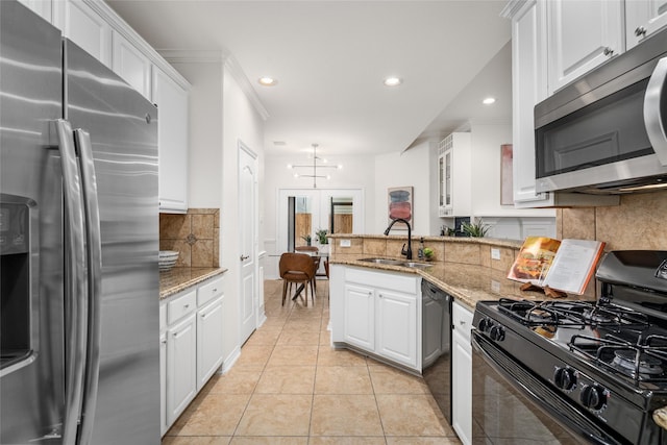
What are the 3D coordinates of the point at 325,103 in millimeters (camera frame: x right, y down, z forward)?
(-92, -1393, 4102)

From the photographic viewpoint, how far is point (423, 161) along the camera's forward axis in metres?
6.32

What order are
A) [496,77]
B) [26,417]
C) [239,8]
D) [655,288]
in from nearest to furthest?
[26,417] < [655,288] < [239,8] < [496,77]

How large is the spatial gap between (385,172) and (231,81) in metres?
4.39

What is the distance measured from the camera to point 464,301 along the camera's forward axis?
175 centimetres

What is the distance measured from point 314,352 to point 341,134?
11.6ft

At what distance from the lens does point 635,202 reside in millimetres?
1510

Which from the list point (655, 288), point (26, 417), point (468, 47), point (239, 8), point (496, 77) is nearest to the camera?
point (26, 417)

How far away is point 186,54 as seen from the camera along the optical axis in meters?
2.83

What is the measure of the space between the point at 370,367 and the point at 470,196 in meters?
3.03

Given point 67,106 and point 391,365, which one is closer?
point 67,106

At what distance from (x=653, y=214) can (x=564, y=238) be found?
56 cm

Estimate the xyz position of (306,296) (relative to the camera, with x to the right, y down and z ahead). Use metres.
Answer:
(-0.40, 1.11, 5.23)

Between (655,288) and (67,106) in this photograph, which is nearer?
(67,106)

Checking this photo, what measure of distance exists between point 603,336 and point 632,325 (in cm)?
23

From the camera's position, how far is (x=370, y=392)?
99.2 inches

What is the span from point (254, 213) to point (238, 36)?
184 cm

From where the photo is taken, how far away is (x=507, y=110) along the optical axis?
4.62m

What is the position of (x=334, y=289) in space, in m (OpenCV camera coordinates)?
(0.01, 0.64, 3.37)

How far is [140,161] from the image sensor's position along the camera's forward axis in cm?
103

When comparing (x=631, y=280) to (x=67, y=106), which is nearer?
(x=67, y=106)

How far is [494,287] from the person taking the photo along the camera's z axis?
201 cm

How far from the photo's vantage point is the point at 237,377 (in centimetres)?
275
